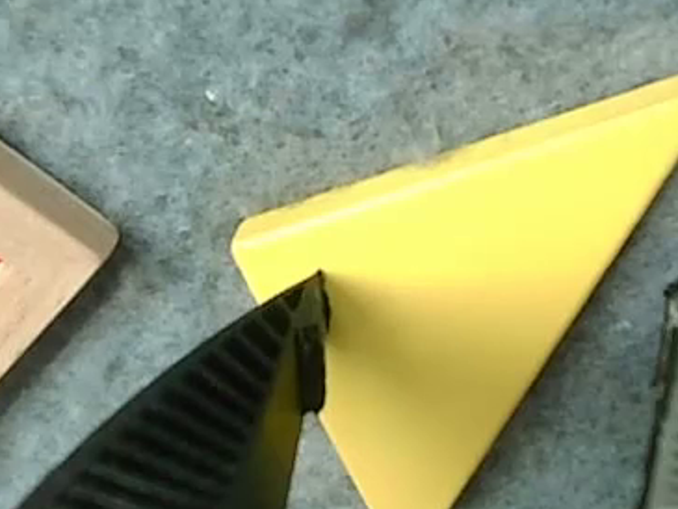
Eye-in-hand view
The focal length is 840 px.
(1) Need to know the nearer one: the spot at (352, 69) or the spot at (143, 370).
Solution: the spot at (352, 69)
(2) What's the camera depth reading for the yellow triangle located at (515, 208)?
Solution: 112 millimetres
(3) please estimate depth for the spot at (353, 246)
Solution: 118 millimetres
